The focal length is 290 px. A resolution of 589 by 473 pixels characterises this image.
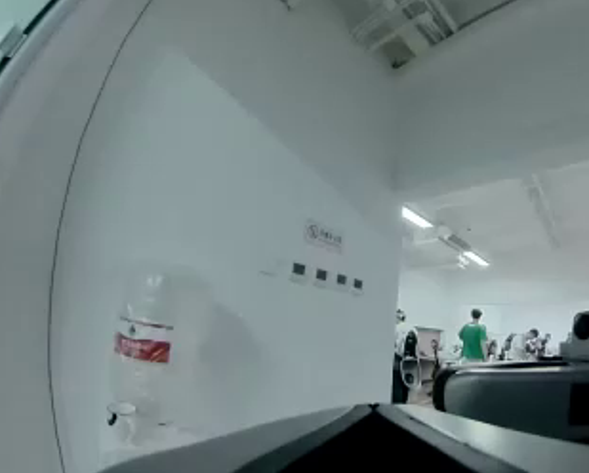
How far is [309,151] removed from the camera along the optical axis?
1.541 m

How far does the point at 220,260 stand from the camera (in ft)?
3.788

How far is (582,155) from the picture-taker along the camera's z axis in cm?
98.9

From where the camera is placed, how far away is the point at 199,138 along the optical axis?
3.959 feet

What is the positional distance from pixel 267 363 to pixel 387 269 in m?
0.938

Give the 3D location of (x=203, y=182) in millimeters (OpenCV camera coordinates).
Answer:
(-366, -216, 1181)

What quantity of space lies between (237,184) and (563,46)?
6.688 ft

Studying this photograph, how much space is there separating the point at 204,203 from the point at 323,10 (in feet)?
5.823

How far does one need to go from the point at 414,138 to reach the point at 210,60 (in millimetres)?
1393

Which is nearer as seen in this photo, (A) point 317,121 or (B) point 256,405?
(B) point 256,405

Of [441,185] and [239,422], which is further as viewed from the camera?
[441,185]

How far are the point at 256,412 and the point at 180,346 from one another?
53.8cm

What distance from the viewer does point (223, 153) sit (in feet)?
4.136

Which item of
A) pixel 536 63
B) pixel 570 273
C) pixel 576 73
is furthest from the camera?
pixel 570 273

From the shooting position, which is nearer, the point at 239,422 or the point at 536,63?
the point at 239,422

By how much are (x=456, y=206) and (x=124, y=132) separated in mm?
4243

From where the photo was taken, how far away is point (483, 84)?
1549 mm

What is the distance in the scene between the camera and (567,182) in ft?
8.583

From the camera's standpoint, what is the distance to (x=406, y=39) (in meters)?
2.106

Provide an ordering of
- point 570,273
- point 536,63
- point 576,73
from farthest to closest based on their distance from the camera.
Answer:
point 570,273 → point 536,63 → point 576,73

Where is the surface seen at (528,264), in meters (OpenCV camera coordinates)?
(4.502, 0.452, 4.355)

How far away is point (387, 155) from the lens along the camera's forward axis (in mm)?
1956

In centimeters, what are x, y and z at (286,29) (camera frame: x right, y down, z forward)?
(-10.8, -126.9, 164.3)
